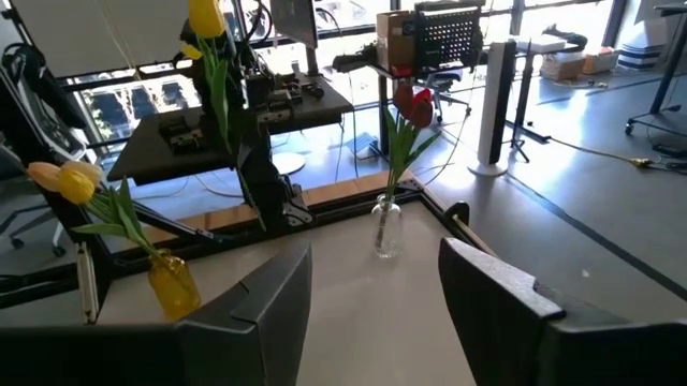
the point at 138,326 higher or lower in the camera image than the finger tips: lower
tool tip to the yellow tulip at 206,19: 0.331 m
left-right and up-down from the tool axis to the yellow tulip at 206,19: 0.151 m left, 0.096 m up
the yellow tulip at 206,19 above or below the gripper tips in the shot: above
